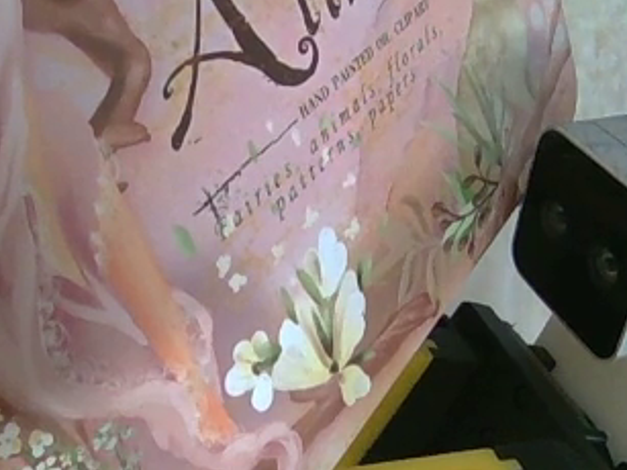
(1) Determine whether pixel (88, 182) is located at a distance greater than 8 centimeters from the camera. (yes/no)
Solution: Yes.
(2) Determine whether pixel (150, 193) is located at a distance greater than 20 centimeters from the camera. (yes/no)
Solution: No.
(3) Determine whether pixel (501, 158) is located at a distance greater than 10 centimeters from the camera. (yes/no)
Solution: Yes.
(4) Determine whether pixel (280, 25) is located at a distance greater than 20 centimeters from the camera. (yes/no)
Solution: No.
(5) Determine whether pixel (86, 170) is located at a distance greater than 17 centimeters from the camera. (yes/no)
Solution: No.
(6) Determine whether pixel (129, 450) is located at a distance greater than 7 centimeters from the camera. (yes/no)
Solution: Yes.
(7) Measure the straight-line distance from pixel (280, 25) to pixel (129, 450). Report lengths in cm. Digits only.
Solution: 6.9
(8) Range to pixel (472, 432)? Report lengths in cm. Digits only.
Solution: 20.4
